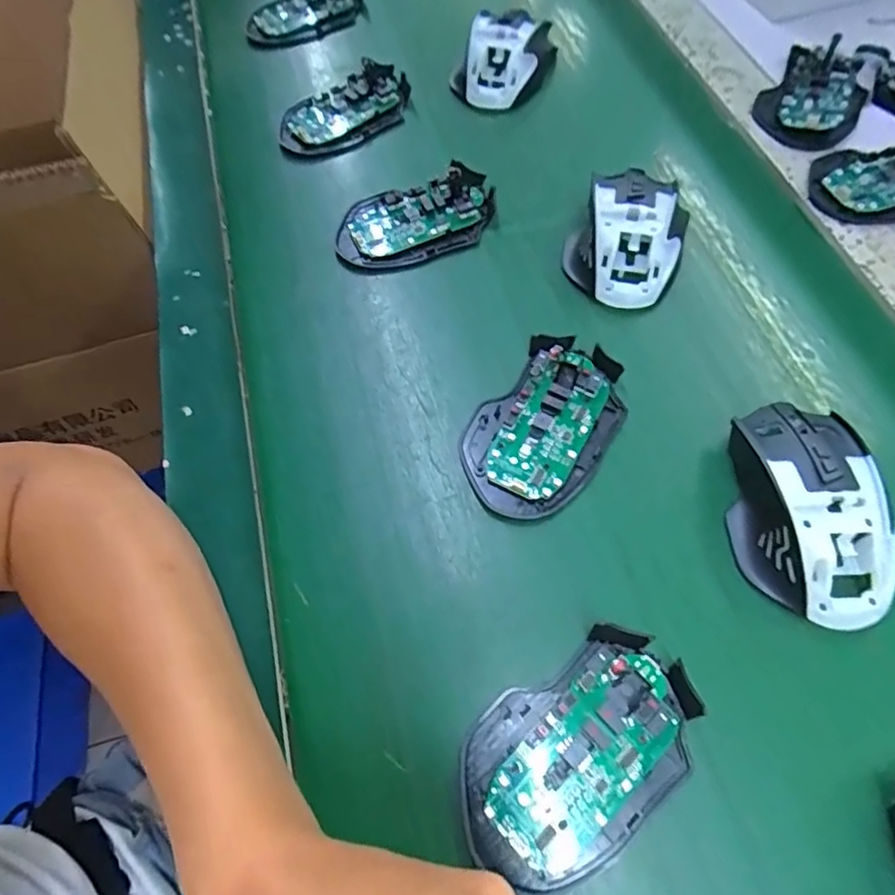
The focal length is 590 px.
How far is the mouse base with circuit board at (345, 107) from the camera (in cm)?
48.4
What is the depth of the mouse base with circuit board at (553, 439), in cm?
33.8
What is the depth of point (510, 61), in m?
0.473
